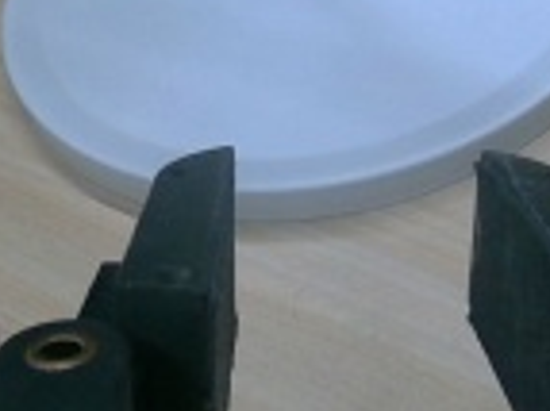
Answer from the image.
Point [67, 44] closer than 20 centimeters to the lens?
No.
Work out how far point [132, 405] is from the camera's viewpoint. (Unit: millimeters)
Close to 65 millimeters.
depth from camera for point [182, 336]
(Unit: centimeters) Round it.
About 7 centimeters from the camera.
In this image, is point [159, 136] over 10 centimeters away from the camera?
Yes.
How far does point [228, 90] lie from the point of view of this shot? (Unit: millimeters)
241 millimeters, roughly.
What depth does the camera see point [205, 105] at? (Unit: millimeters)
Roughly 238 millimeters from the viewpoint.
